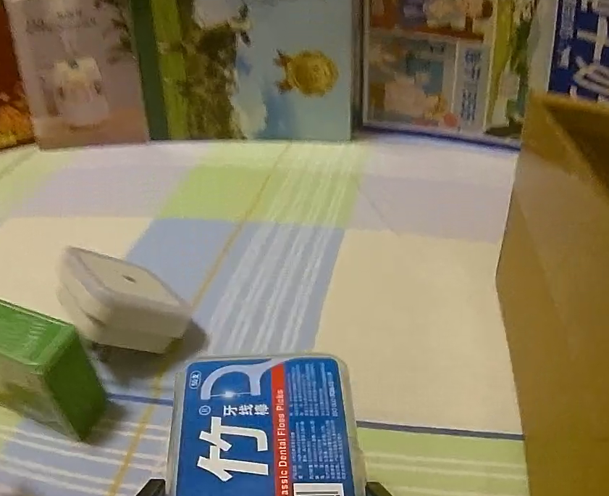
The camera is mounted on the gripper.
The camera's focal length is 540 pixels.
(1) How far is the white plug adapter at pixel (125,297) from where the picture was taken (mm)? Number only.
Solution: 248
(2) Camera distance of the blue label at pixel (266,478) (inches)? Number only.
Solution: 4.8
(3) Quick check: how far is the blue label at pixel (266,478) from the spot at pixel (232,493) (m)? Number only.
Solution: 0.009
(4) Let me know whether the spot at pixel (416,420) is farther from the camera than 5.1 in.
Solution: Yes
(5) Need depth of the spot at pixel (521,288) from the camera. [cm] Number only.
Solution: 26.9
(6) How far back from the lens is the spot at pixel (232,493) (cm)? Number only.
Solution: 11.7
